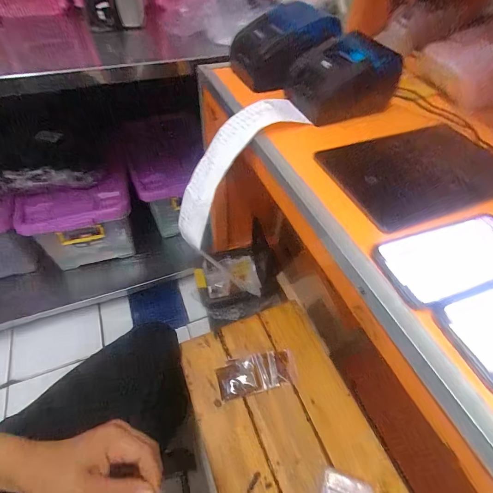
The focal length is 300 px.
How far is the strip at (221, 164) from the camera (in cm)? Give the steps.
Endpoints: (290, 101), (179, 229)
Physical size ≈ 29.2 cm
Size in the image = √((290 - 179)² + (229 - 101)²) = 169 px
Distance = focal length × physical size / size in the image = 300 × 29.2 / 169 = 51.8 cm
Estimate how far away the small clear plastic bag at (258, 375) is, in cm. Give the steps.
Endpoints: (217, 383), (290, 363)
Physical size ≈ 14.9 cm
Size in the image = √((290 - 217)² + (383 - 363)²) = 76 px
Distance = focal length × physical size / size in the image = 300 × 14.9 / 76 = 58.8 cm
